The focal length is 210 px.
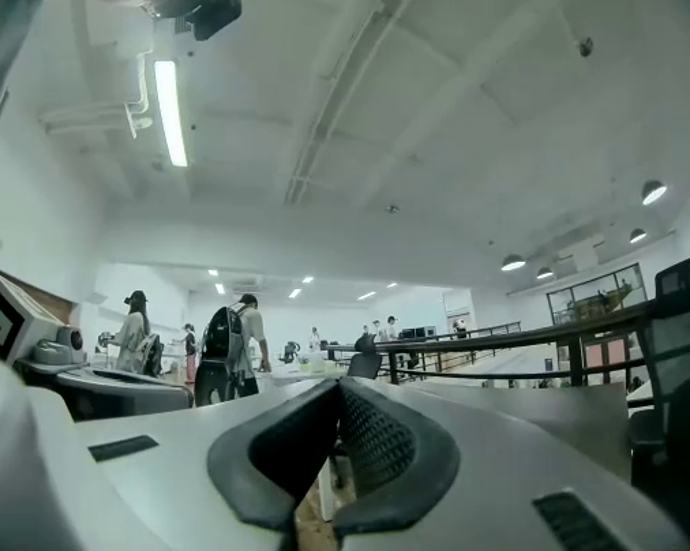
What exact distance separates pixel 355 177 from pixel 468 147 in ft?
6.208

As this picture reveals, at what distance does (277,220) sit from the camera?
10.886 ft

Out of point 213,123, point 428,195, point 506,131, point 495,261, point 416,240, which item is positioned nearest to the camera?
point 213,123

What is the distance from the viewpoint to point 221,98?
1619mm

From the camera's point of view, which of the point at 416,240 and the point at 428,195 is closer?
the point at 428,195

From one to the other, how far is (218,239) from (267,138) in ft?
5.417

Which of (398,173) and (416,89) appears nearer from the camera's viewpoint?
(416,89)

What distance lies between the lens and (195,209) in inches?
108.86

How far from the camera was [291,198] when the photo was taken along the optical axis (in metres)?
3.349

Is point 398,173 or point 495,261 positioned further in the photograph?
point 495,261

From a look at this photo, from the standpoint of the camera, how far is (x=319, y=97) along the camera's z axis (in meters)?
1.781

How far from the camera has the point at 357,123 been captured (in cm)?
232.4

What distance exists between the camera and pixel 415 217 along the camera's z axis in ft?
14.346

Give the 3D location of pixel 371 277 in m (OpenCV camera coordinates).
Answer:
(0.504, 0.039, 3.883)

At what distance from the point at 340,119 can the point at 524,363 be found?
7.608 meters

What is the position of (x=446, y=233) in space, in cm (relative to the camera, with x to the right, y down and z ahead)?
(255.3, -104.5, 483.3)

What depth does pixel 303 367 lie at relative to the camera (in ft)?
7.386

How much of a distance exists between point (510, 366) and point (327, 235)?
20.089 feet

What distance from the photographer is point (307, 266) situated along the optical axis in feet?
11.247

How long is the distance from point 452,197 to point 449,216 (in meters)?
0.659

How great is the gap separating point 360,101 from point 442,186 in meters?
2.190

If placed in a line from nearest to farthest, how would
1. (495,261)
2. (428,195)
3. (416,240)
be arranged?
(428,195), (416,240), (495,261)

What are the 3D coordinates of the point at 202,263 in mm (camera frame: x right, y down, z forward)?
(-2106, -172, 2683)
